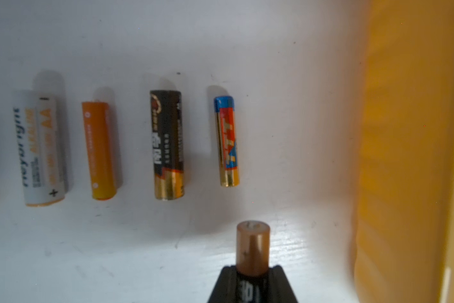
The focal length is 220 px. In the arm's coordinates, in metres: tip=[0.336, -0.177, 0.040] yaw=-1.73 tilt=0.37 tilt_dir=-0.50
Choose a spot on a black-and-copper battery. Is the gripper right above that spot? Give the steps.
Black-and-copper battery: at (252, 246)
Going straight down, the gripper lands at: (254, 274)
Gap right in the picture ≈ -0.003 m
Gap up in the picture ≈ 0.019 m
Picture right, in the arm's axes = (cos(yaw), sin(yaw)) = (cos(-1.73), sin(-1.73)) = (-0.159, -0.987)
Picture up, in the arm's axes = (-sin(yaw), cos(yaw)) = (0.987, -0.159)
Move = gap right · picture right + gap up · picture up = -0.003 · (-0.159, -0.987) + 0.019 · (0.987, -0.159) = (0.019, 0.000) m
Goal = tip + move = (0.336, -0.177) + (0.019, 0.000) = (0.355, -0.177) m
Length of the move = √(0.019² + 0.000²) = 0.019 m
Lined up (within 0.02 m)? 0.019 < 0.02, so yes
